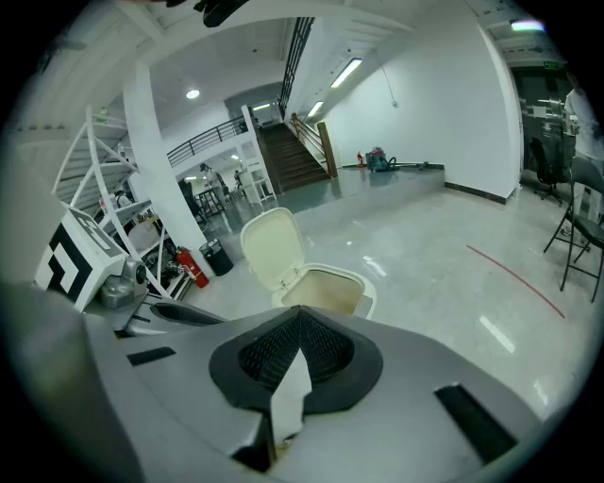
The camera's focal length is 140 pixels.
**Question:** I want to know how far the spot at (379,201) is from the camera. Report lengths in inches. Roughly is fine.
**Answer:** Approximately 61 in.

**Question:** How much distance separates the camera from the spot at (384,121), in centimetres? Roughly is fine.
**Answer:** Roughly 231 cm.

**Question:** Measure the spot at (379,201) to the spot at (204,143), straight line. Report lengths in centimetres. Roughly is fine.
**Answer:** About 721 cm.

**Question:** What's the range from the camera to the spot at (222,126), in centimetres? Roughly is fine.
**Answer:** I'd say 479 cm.

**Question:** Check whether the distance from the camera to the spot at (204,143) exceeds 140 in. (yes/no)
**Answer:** yes

